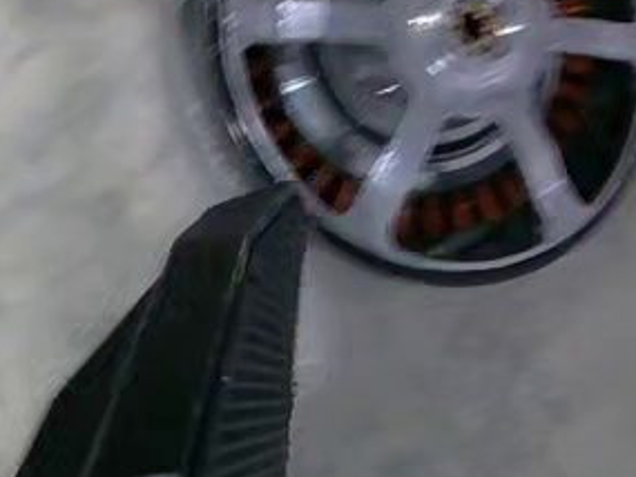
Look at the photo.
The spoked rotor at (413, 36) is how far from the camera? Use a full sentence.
Seen from the camera, the spoked rotor at (413, 36) lies at a depth of 15.2 centimeters.
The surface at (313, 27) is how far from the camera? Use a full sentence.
Seen from the camera, the surface at (313, 27) lies at a depth of 14.8 centimeters.
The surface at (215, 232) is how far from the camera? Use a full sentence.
Seen from the camera, the surface at (215, 232) lies at a depth of 8.2 centimeters.
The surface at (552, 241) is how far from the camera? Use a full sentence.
Seen from the camera, the surface at (552, 241) lies at a depth of 16.3 centimeters.
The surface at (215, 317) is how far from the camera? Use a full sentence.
Seen from the camera, the surface at (215, 317) lies at a depth of 7.3 centimeters.
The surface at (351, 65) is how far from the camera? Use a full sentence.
Seen from the camera, the surface at (351, 65) lies at a depth of 15.4 centimeters.
